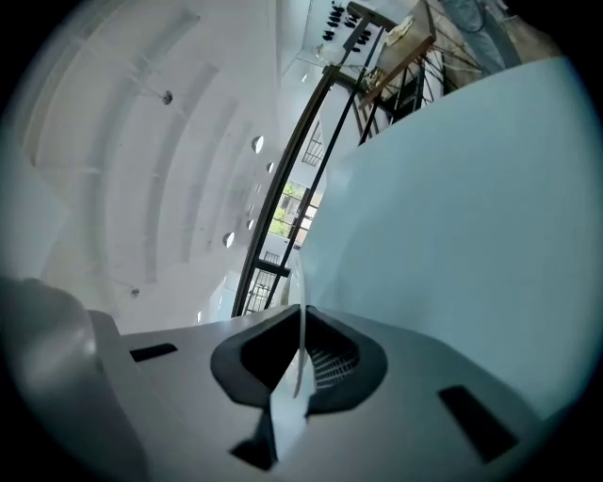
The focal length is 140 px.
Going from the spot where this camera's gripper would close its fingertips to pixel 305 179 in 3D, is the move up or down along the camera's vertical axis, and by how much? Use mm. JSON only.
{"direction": "up", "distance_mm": 2826}

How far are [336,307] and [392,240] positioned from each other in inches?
6.23

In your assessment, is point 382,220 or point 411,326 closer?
point 411,326

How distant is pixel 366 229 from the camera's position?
258mm

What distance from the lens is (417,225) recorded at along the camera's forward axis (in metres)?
0.15

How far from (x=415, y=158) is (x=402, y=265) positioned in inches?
6.73

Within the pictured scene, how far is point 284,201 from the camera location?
6547 mm

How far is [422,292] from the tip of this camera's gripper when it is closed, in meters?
0.13

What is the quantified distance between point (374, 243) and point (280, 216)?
6582 millimetres

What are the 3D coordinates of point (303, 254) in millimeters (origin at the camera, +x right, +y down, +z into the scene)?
(5, 79, 659)

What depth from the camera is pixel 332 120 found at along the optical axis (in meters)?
1.91

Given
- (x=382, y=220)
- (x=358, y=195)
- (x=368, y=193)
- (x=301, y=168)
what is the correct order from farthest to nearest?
1. (x=301, y=168)
2. (x=358, y=195)
3. (x=368, y=193)
4. (x=382, y=220)

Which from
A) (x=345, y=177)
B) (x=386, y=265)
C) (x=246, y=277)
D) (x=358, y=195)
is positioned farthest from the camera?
(x=246, y=277)

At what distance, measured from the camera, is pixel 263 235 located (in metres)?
0.83

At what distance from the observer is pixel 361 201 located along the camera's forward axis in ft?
1.01

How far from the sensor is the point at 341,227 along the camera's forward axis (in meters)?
0.37

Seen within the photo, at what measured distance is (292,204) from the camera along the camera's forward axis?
6.54 metres

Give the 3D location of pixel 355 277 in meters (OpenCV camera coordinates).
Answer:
(0.093, 0.069, 0.236)

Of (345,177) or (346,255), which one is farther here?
(345,177)

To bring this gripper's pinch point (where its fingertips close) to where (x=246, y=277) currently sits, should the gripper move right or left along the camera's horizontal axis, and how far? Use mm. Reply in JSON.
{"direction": "left", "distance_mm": 361}

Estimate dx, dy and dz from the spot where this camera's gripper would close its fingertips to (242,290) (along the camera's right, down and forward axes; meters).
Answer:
(-0.404, 0.307, 0.789)

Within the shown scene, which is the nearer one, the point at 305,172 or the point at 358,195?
the point at 358,195

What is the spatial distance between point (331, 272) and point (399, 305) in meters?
0.20

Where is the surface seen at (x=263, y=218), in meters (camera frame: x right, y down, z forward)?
(-0.226, -0.109, 0.793)

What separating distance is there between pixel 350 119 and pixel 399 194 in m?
2.66

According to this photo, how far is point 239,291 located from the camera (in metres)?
0.90

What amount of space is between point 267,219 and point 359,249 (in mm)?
640
